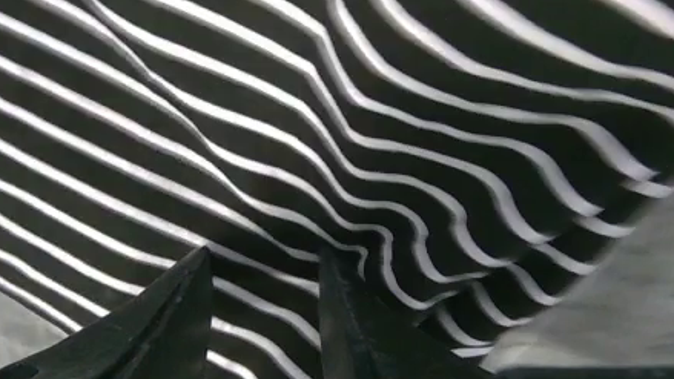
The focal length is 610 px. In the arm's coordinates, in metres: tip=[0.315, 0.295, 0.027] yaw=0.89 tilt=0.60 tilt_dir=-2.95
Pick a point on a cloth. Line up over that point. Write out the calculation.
Cloth: at (94, 52)
Spot straight below the gripper: (281, 244)
Offset right in the picture ≈ -0.055 m
Offset up in the picture ≈ 0.044 m
Picture right, in the arm's axes = (cos(yaw), sin(yaw)) = (cos(0.89), sin(0.89)) = (0.629, 0.777)
Picture up, in the arm's axes = (-sin(yaw), cos(yaw)) = (-0.777, 0.629)
Move = offset right · picture right + offset up · picture up = -0.055 · (0.629, 0.777) + 0.044 · (-0.777, 0.629) = (-0.069, -0.015) m
Target = tip + move = (0.315, 0.295) + (-0.069, -0.015) = (0.246, 0.280) m
Length of the move = √((-0.069)² + (-0.015)²) = 0.071 m
Lined up before the move (within 0.02 m)? 0.071 ≥ 0.02, so no
